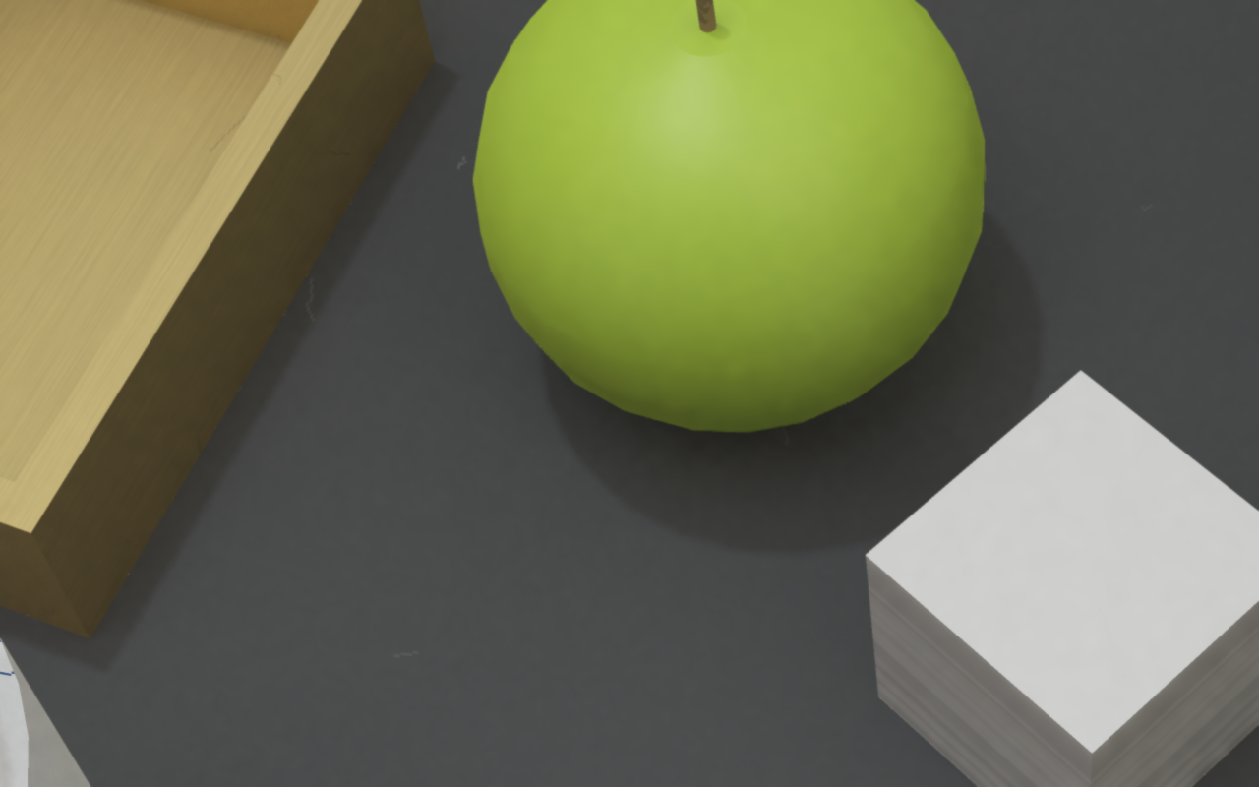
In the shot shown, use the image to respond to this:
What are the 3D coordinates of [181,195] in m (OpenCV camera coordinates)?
(-0.078, -0.035, 0.511)

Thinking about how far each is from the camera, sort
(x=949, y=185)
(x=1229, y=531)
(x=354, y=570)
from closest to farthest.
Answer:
(x=1229, y=531), (x=949, y=185), (x=354, y=570)

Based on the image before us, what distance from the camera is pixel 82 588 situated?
1.509 ft

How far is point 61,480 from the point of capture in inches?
17.49

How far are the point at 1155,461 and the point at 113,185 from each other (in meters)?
0.199

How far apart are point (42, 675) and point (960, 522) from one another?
152 millimetres

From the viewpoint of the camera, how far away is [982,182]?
44.7 centimetres

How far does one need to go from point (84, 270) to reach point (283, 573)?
7.2cm

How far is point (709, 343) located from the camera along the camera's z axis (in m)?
0.428

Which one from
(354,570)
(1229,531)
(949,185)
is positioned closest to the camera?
(1229,531)

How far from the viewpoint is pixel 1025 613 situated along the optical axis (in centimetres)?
40.2

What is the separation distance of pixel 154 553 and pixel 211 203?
0.189 ft

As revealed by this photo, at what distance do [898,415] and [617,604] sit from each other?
5.6 cm

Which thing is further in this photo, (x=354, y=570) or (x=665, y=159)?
(x=354, y=570)

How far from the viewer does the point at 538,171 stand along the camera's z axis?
431mm

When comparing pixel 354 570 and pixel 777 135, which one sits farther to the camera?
pixel 354 570

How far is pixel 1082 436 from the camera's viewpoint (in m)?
0.417

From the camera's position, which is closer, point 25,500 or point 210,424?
point 25,500

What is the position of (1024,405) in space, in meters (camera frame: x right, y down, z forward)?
(0.064, 0.002, 0.472)

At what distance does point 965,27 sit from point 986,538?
137 mm

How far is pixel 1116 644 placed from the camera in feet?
1.306

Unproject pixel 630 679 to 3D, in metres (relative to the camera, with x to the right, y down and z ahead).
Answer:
(0.000, 0.044, 0.452)

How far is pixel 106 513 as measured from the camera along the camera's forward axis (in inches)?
18.12
